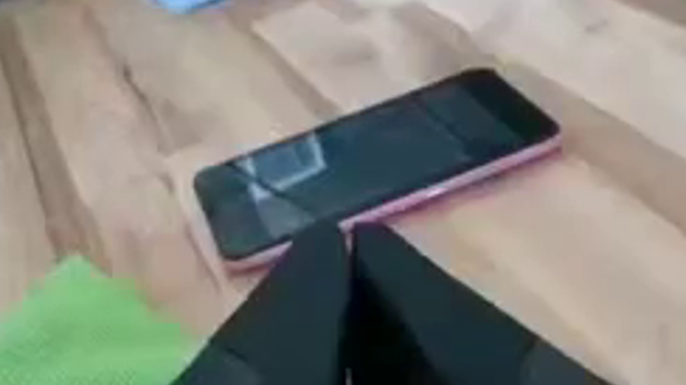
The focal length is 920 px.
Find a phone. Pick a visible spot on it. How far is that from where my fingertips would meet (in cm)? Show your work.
Where the fingertips would meet: pixel (355, 270), depth: about 10.9 cm
Phone: pixel (454, 133), depth: about 40.4 cm
Forward = object depth - fingertip depth = 40.4 - 10.9 = 29.5 cm
Right of the fingertips: about 7.2 cm
Down from the fingertips: about -1.0 cm
Total distance = sqrt(forward^2 + right^2 + down^2) = sqrt(29.5^2 + 7.2^2 + (-1.0)^2) = 30.4 cm
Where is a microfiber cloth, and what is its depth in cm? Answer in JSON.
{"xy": [80, 358], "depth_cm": 29.5}
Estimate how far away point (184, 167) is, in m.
0.445
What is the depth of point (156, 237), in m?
0.403
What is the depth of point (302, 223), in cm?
37.7
